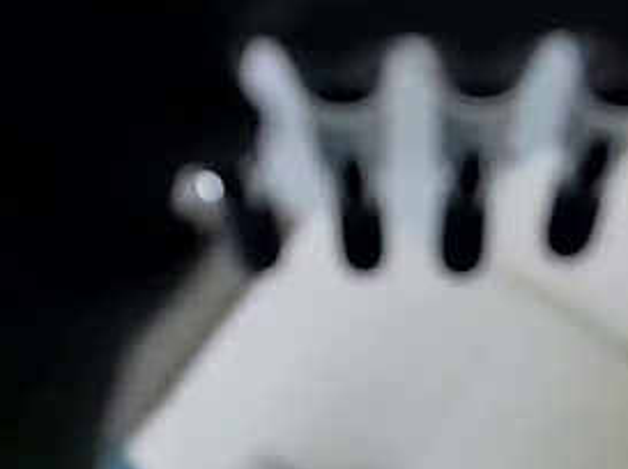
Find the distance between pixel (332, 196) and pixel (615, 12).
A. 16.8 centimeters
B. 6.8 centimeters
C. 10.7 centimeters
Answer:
B.
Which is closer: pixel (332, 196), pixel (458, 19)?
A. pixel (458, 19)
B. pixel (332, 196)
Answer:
A.
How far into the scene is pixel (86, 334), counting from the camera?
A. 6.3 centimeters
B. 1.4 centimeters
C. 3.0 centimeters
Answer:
A.
